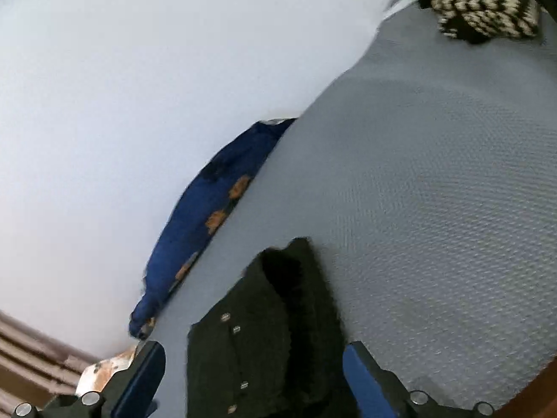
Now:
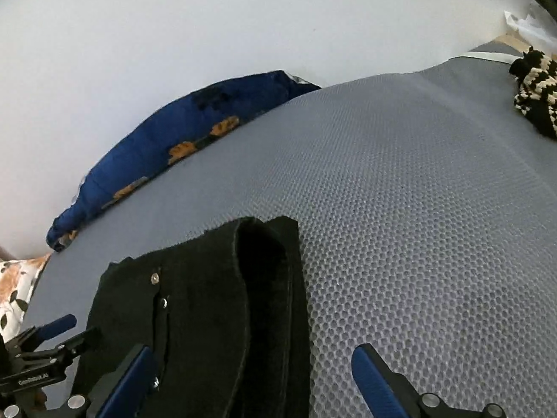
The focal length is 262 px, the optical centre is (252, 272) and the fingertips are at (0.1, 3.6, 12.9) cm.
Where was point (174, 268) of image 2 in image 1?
[234, 303]
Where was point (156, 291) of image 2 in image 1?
[228, 327]
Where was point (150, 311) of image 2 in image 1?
[228, 342]
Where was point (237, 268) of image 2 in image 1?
[270, 286]
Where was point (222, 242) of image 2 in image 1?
[254, 272]
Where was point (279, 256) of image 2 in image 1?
[298, 268]
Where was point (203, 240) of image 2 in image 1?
[245, 276]
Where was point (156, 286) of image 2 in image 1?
[227, 323]
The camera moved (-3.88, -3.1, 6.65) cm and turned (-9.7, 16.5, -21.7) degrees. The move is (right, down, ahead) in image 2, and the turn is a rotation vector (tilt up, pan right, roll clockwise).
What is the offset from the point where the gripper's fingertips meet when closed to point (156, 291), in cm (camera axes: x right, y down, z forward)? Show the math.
In image 1: (228, 327)
Lens distortion: small
Corrected for the turn = (228, 327) rotated by (9.7, -16.5, 21.7) degrees = (139, 257)
Shift in y = 257 - 291 = -34 px
Pixels from centre = 257 - 272 = -15 px
Depth = (focal length × move down - pixels from centre × move ahead) / shift = (262 × (-3.1) - (-15) × 6.65) / (-34) = (-812.2 - (-99.75)) / (-34) = -712.45 / (-34) = 21.0 cm
Right of the camera ≈ -8.1 cm
Down from the camera ≈ 1.6 cm
Offset = (right, down, depth) - fingertips = (-8.1, 1.6, 21.0) - (0.1, 3.6, 12.9) = (-8.2, -2.0, 8.1) cm
Is that point where the fingertips would close? no
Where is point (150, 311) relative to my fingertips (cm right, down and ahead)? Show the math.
In image 1: (228, 342)
Lens distortion: small
Corrected for the turn = (228, 342) rotated by (9.7, -16.5, 21.7) degrees = (133, 271)
Shift in y = 271 - 311 = -40 px
Pixels from centre = 271 - 272 = -1 px
Depth = (focal length × move down - pixels from centre × move ahead) / shift = (262 × (-3.1) - (-1) × 6.65) / (-40) = (-812.2 - (-6.65)) / (-40) = -805.55 / (-40) = 20.1 cm
Right of the camera ≈ -8.4 cm
Down from the camera ≈ 3.2 cm
Offset = (right, down, depth) - fingertips = (-8.4, 3.2, 20.1) - (0.1, 3.6, 12.9) = (-8.5, -0.4, 7.2) cm
Is that point where the fingertips would close? no
